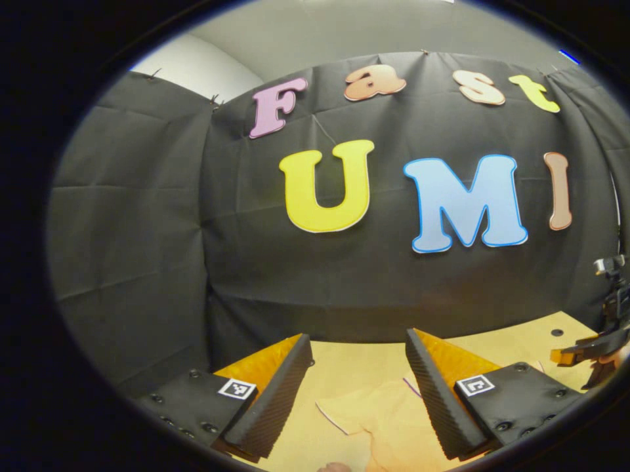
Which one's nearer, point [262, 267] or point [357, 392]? point [357, 392]
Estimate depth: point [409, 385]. 233 millimetres
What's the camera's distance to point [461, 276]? 371 millimetres
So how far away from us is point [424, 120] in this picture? 372 millimetres
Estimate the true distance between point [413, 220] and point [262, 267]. 394 millimetres
